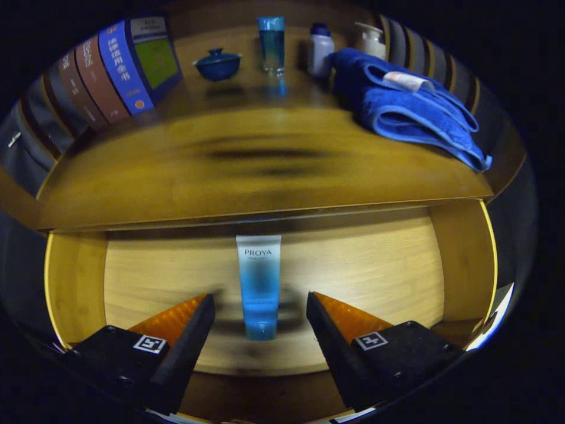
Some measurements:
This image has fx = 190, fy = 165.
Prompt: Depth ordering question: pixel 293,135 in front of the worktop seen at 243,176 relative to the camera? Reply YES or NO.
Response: NO

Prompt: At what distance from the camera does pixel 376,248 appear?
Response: 19.9cm

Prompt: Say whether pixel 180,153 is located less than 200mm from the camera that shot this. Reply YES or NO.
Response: YES

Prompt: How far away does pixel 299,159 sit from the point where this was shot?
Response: 12.0cm

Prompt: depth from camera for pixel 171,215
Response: 9.5cm

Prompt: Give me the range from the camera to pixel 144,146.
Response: 12.7cm

